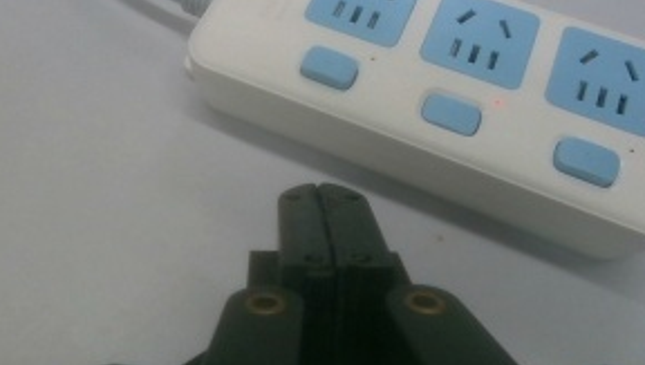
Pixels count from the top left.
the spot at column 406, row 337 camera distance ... 7 centimeters
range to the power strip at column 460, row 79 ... 16 centimeters
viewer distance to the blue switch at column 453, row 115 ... 16 centimeters
